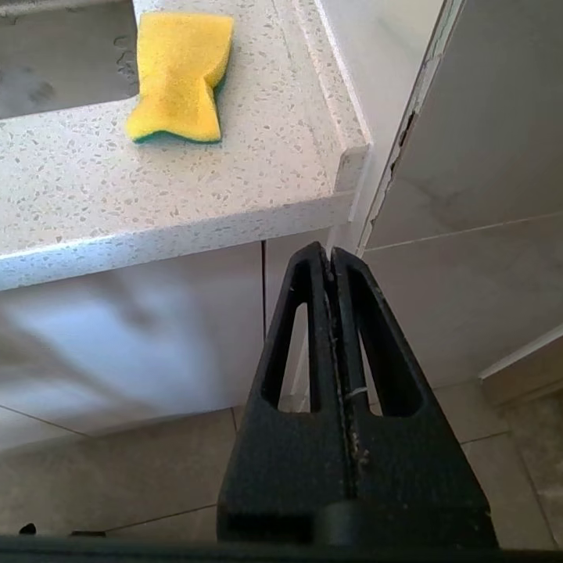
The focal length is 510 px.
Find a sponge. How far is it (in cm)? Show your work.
Location: (180, 74)
Endpoints: (137, 73), (220, 83)
Apparent span = sqrt((220 - 137)**2 + (83 - 73)**2) = 84 px
Actual span ~ 5.5 cm
Depth = focal length * actual span / apparent span = 510 * 5.5 / 84 = 33.4 cm
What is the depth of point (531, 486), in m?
1.098
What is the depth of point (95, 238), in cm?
30.0
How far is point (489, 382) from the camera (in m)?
1.148
